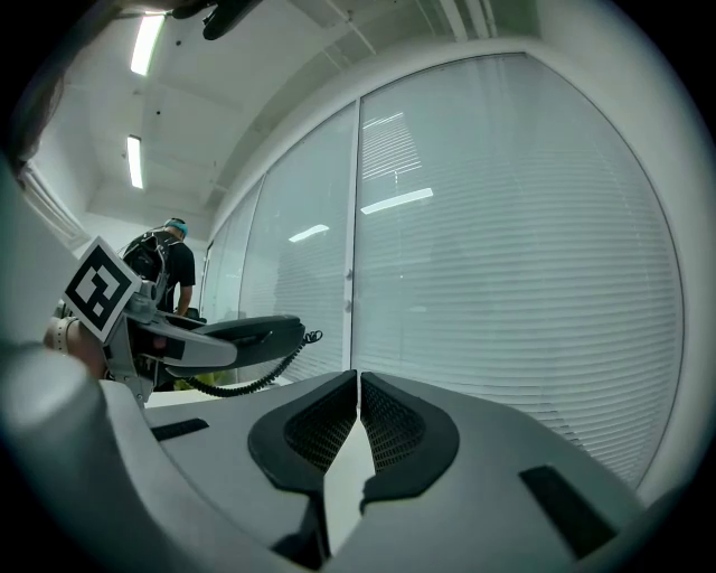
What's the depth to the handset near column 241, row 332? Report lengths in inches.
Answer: 6.6 in.
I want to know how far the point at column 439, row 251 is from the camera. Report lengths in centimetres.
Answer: 41.4 cm.
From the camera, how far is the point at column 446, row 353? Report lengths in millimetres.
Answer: 367 mm.
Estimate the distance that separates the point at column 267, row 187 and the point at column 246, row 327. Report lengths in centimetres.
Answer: 146.3 cm.
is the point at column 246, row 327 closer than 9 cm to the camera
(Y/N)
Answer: N.
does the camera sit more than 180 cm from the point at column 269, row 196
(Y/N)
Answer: N.
